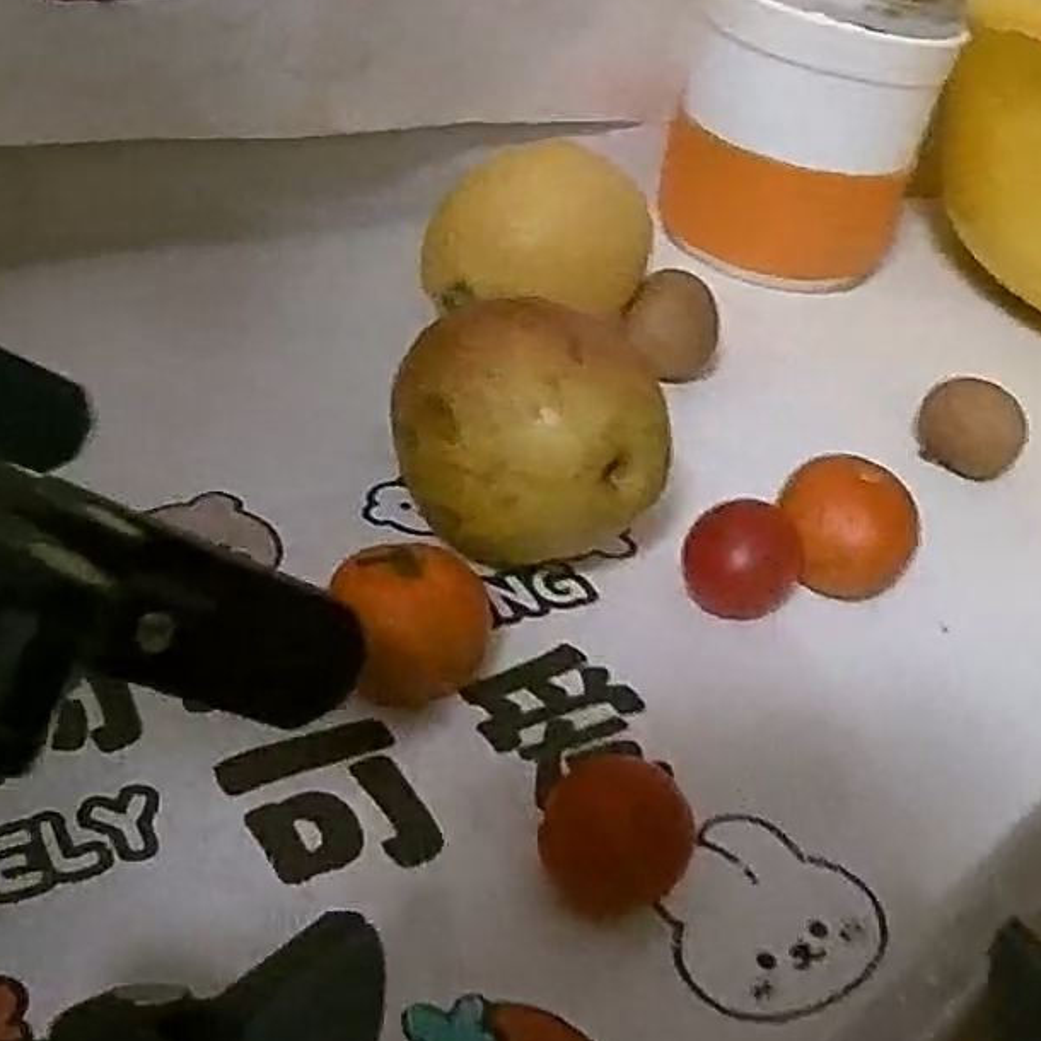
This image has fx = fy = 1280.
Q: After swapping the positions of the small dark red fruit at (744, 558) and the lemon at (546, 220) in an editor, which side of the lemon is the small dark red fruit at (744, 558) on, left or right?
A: left
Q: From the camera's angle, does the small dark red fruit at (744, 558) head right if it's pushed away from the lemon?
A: yes
